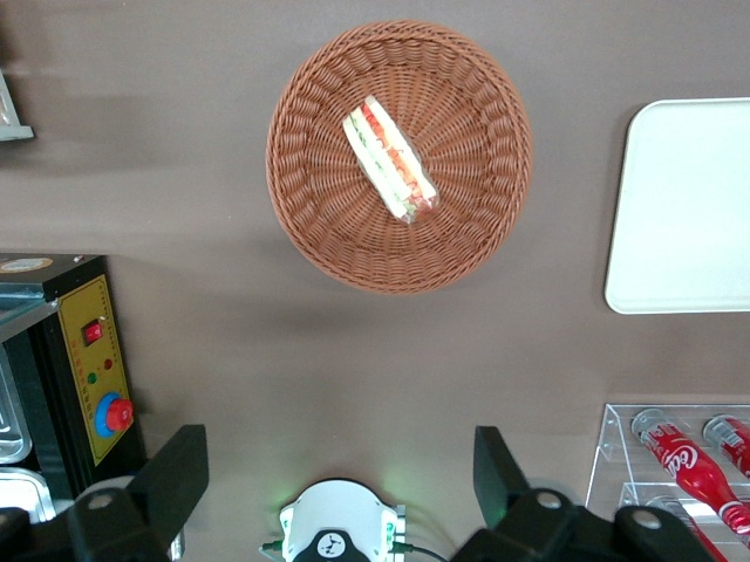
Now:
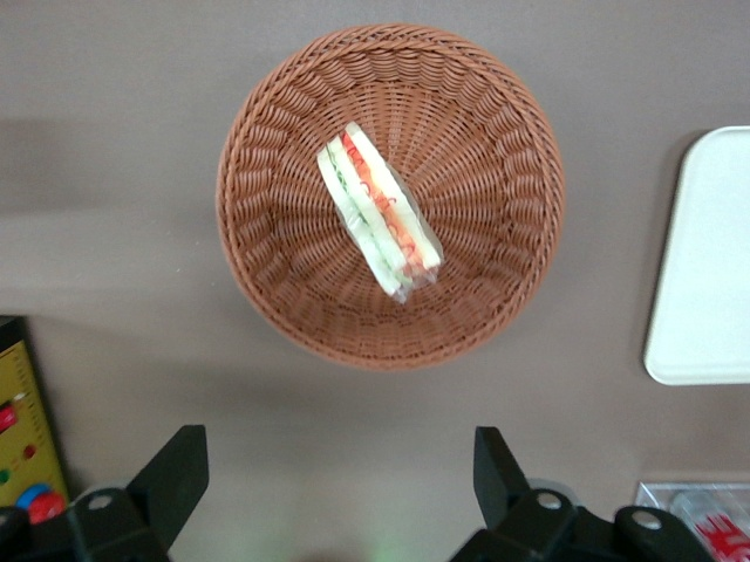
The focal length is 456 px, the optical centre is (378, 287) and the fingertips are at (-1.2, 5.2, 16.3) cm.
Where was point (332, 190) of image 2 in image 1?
[355, 146]
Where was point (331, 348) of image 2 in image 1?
[351, 275]
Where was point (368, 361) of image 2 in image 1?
[380, 286]
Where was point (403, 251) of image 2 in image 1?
[408, 186]
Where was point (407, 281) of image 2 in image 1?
[412, 207]
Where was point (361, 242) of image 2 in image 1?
[377, 183]
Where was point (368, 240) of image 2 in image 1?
[382, 180]
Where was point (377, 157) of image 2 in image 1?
[389, 120]
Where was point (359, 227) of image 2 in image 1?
[375, 172]
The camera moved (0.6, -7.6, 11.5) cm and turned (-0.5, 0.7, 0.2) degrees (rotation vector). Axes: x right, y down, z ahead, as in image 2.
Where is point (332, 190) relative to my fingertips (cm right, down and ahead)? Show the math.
Same point in image 1: (355, 146)
Lens distortion: small
With the camera's turn undone = (355, 146) rotated by (0.5, -0.7, -0.2) degrees = (349, 142)
Disparity in y = 142 - 190 = -48 px
Pixels from centre = 142 - 287 = -145 px
Depth = (focal length · move down - pixels from centre · move ahead) / disparity = (456 · (-7.6) - (-145) · 11.5) / (-48) = (-3465.6 - (-1667.5)) / (-48) = -1798.1 / (-48) = 37.5 cm
Right of the camera = (x - centre x) · depth / focal length = (332 - 378) · 37.5 / 456 = -3.8 cm
Down from the camera = (y - centre y) · depth / focal length = (190 - 287) · 37.5 / 456 = -8.0 cm
Offset = (right, down, depth) - fingertips = (-3.8, -8.0, 37.5) - (-1.2, 5.2, 16.3) = (-2.6, -13.2, 21.2) cm
Between the fingers? no
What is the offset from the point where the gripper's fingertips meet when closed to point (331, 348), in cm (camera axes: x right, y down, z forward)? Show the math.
Same point in image 1: (351, 275)
Lens distortion: small
With the camera's turn undone = (351, 275) rotated by (0.5, -0.7, -0.2) degrees = (345, 271)
Disparity in y = 271 - 348 = -77 px
Pixels from centre = 271 - 287 = -16 px
Depth = (focal length · move down - pixels from centre · move ahead) / disparity = (456 · (-7.6) - (-16) · 11.5) / (-77) = (-3465.6 - (-184)) / (-77) = -3281.6 / (-77) = 42.6 cm
Right of the camera = (x - centre x) · depth / focal length = (331 - 378) · 42.6 / 456 = -4.4 cm
Down from the camera = (y - centre y) · depth / focal length = (348 - 287) · 42.6 / 456 = 5.7 cm
Offset = (right, down, depth) - fingertips = (-4.4, 5.7, 42.6) - (-1.2, 5.2, 16.3) = (-3.2, 0.5, 26.3) cm
Between the fingers? no
